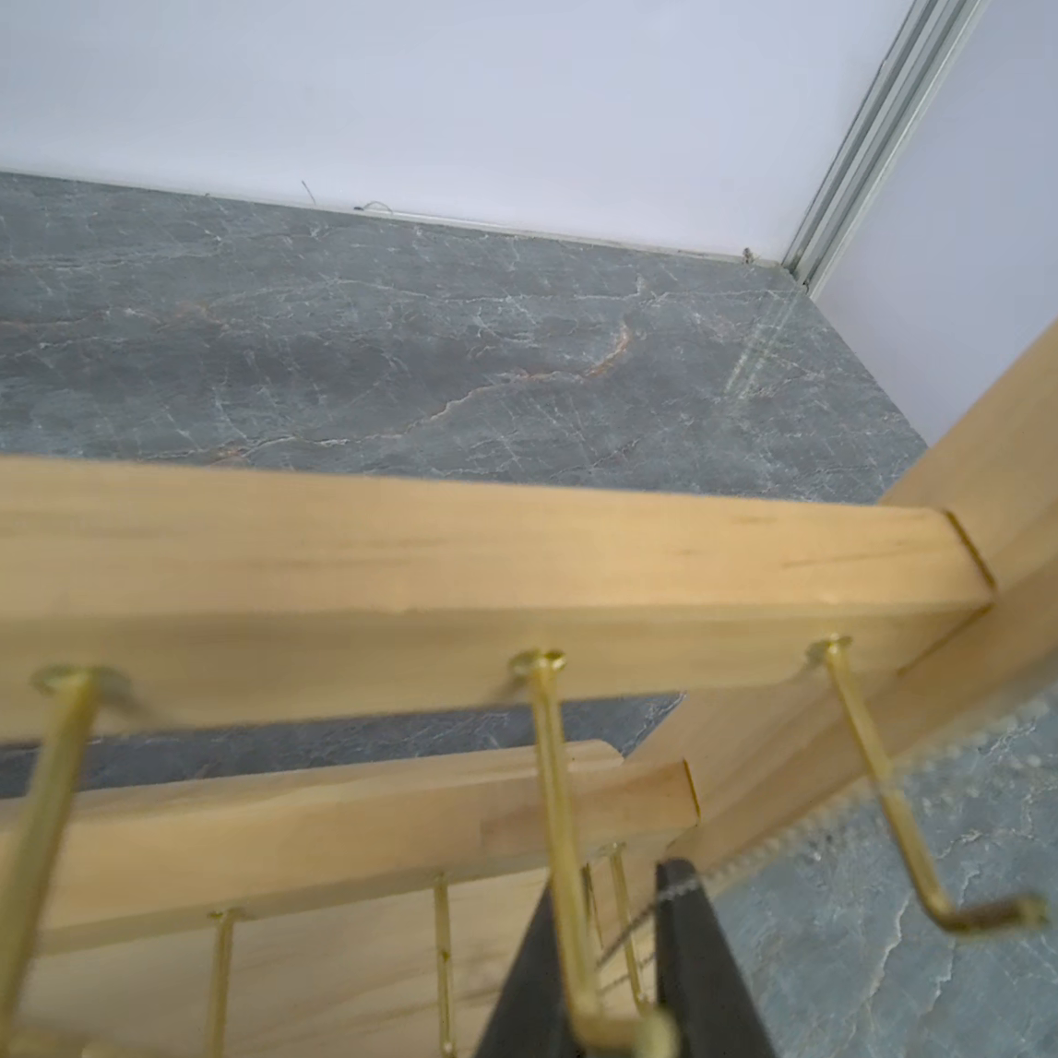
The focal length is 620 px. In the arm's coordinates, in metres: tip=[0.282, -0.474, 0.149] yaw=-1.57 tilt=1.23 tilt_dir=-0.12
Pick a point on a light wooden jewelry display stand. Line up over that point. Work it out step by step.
Light wooden jewelry display stand: pixel (291, 564)
Going straight down, the gripper lands at: (467, 1022)
Error right in the picture ≈ -0.048 m
Error up in the picture ≈ 0.013 m
Picture right, in the arm's axes = (cos(yaw), sin(yaw)) = (cos(-1.57), sin(-1.57)) = (0.001, -1.000)
Picture up, in the arm's axes = (-sin(yaw), cos(yaw)) = (1.000, 0.001)
Move = error right * picture right + error up * picture up = -0.048 * (0.001, -1.000) + 0.013 * (1.000, 0.001) = (0.013, 0.048) m
Goal = tip + move = (0.282, -0.474) + (0.013, 0.048) = (0.295, -0.426) m
Distance to move = sqrt(0.013^2 + 0.048^2) = 0.050 m
Already lined up (within 0.02 m)? 0.050 >= 0.02, so no
